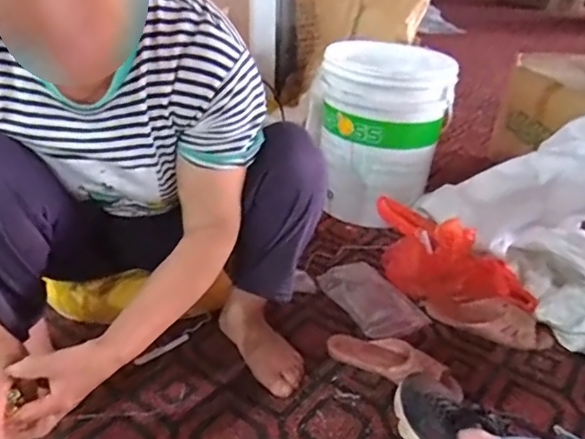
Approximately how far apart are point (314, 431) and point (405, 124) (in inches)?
25.85

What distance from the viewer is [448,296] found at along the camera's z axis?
0.974 meters

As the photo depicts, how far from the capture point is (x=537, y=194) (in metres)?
1.112

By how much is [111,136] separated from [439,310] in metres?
0.640

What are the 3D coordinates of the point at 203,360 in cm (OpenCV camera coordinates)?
(-14.6, 23.1, 88.4)

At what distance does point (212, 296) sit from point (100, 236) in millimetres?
222

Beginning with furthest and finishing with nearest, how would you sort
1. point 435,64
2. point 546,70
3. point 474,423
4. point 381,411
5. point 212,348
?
point 546,70
point 435,64
point 212,348
point 381,411
point 474,423

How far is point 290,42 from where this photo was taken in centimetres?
174.2

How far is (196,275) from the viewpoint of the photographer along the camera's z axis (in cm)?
70.2

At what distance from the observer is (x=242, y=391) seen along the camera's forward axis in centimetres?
80.4

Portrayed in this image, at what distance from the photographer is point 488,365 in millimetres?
884

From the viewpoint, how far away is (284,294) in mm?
776

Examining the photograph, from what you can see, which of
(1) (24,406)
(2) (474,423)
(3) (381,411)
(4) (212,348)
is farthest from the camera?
(4) (212,348)

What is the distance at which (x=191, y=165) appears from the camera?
664 millimetres

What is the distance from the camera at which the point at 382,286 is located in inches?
39.39

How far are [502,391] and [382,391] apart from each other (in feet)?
0.631

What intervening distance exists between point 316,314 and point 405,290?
17.0cm

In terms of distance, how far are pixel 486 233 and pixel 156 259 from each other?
684 millimetres

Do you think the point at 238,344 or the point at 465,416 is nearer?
the point at 465,416

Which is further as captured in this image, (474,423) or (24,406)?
(474,423)

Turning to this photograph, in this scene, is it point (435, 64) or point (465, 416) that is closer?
point (465, 416)

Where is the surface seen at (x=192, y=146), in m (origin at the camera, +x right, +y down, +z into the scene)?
(-0.121, -0.088, 0.653)

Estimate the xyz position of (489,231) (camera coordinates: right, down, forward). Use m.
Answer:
(0.417, 0.026, 1.143)
